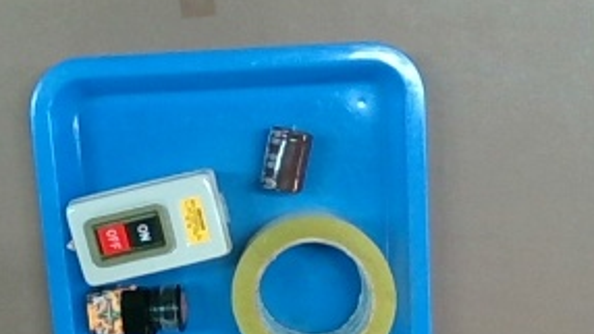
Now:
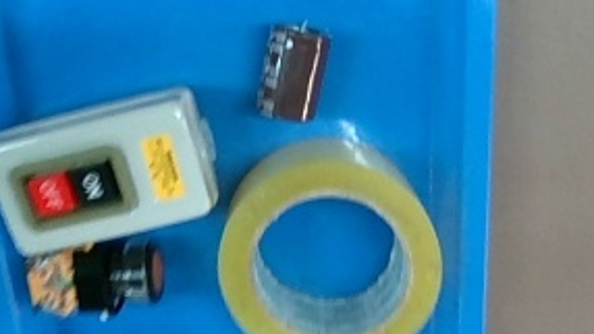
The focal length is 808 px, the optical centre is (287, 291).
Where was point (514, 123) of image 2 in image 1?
[445, 199]
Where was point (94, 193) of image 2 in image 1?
[144, 238]
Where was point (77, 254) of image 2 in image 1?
[126, 292]
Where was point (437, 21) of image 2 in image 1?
[386, 127]
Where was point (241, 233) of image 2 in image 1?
[250, 269]
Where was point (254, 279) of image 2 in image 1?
[258, 304]
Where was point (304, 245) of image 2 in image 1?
[294, 291]
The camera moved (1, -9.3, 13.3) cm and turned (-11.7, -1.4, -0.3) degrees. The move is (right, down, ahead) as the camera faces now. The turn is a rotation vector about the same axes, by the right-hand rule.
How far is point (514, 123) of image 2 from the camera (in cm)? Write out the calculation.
Same point in image 1: (445, 199)
Lens distortion: small
Without the rotation = (445, 199) rotated by (11.7, 1.4, 0.3) degrees = (474, 25)
Parallax in y = 25 − 123 = -98 px
Pixels from centre = 25 − 291 = -266 px
Depth = (focal length × move down − pixels from centre × move ahead) / parallax = (808 × (-9.3) − (-266) × 13.3) / (-98) = (-7514.4 − (-3537.8)) / (-98) = -3976.6 / (-98) = 40.6 cm
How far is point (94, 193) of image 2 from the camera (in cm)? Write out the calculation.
Same point in image 1: (144, 238)
Lens distortion: small
Without the rotation = (144, 238) rotated by (11.7, 1.4, 0.3) degrees = (160, 67)
Parallax in y = 67 − 193 = -126 px
Pixels from centre = 67 − 291 = -224 px
Depth = (focal length × move down − pixels from centre × move ahead) / parallax = (808 × (-9.3) − (-224) × 13.3) / (-126) = (-7514.4 − (-2979.2)) / (-126) = -4535.2 / (-126) = 36.0 cm
